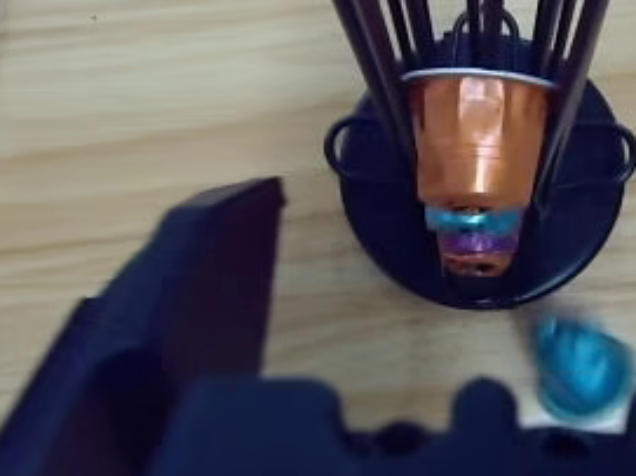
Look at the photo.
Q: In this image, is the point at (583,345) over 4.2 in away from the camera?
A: yes
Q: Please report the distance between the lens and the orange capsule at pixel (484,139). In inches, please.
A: 5.3 in
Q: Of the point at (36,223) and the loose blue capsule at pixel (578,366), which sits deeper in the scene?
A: the point at (36,223)
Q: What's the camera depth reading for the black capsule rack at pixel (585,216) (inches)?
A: 9.8 in
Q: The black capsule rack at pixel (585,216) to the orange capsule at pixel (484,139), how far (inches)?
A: 5.2 in
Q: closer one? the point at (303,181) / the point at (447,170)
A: the point at (447,170)
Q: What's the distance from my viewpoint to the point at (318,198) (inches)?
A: 11.0 in
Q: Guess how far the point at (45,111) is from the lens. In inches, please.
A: 12.2 in
